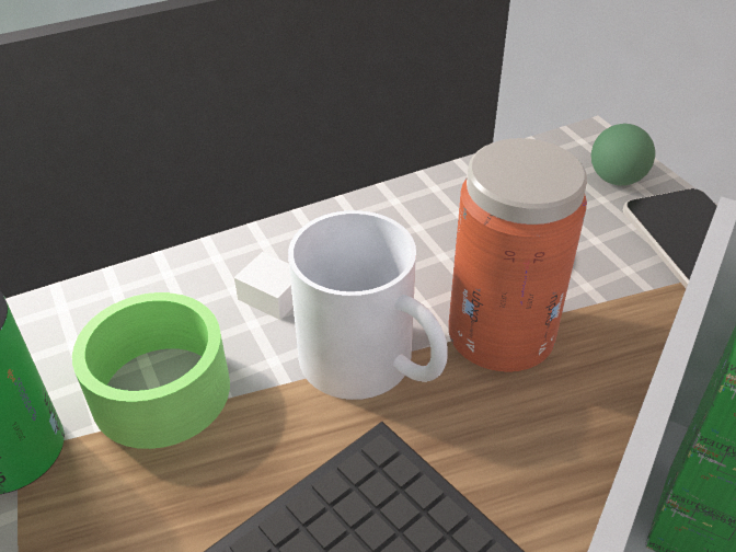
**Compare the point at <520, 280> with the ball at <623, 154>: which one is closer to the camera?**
the point at <520, 280>

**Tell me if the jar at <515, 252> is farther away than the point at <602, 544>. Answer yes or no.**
yes

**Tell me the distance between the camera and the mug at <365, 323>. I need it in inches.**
18.8 inches

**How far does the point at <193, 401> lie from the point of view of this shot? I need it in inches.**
19.2 inches

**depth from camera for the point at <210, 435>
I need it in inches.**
19.9 inches

